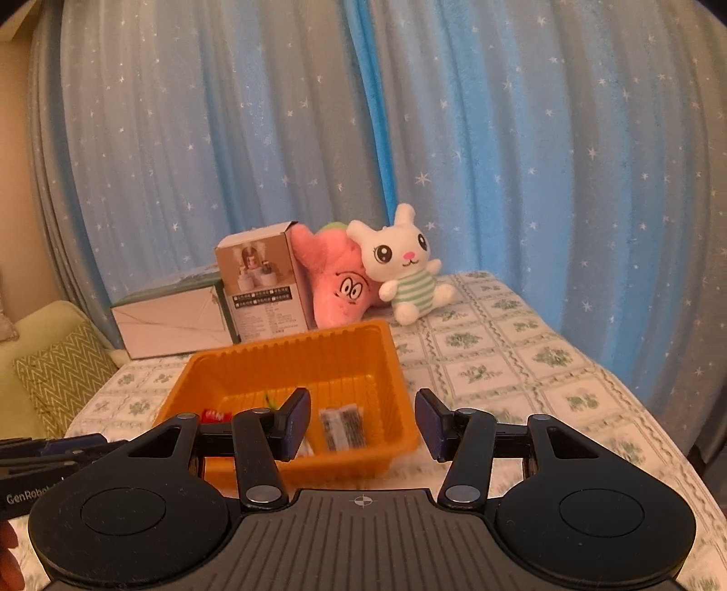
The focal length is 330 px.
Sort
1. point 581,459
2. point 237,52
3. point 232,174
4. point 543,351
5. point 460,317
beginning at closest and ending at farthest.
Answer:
point 581,459
point 543,351
point 460,317
point 237,52
point 232,174

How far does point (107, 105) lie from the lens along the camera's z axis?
759 millimetres

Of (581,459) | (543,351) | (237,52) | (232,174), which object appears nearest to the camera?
(581,459)

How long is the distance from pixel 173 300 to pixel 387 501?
0.605m

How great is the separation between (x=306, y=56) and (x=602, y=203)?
0.740 m

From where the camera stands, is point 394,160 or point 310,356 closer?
point 310,356

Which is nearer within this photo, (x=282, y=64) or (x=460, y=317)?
(x=460, y=317)

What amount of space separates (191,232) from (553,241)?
963mm

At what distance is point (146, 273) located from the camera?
102.6cm

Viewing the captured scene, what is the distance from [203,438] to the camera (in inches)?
3.14

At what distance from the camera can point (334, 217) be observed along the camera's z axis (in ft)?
2.467

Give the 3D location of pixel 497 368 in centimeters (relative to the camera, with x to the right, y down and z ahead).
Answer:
(16.8, 6.7, 39.8)

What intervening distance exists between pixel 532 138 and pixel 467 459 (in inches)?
30.20

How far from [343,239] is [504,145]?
1.407ft

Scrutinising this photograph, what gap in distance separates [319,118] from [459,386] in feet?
2.020

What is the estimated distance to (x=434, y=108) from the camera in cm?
58.5

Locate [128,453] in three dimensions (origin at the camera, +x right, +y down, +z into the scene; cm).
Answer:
(-5.5, 3.3, 6.1)

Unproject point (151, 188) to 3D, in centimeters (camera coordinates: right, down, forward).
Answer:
(-66.1, -39.3, 86.2)

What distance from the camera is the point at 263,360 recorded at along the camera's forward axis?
424mm

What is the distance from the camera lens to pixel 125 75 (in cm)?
69.7

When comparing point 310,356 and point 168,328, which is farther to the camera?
point 168,328

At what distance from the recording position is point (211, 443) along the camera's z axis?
0.080 metres

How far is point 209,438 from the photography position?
80mm
